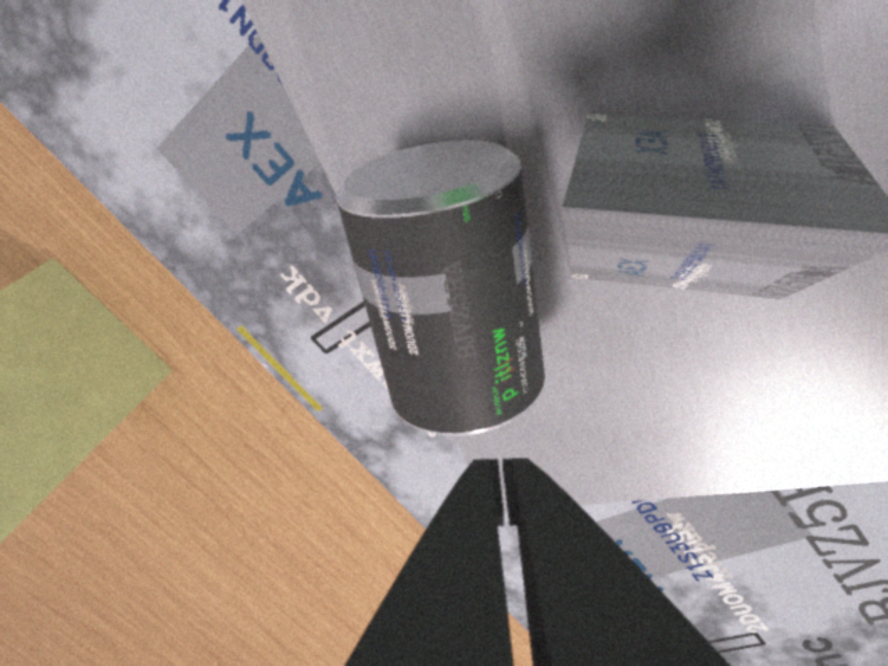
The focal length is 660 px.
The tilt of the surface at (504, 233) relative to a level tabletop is 61 deg.
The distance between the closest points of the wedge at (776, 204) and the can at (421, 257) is 1.5cm.
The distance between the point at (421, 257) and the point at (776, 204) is 11.5cm.
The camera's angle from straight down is 37 deg.
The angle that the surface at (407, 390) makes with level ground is 25 deg.
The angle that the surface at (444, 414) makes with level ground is 1 deg.
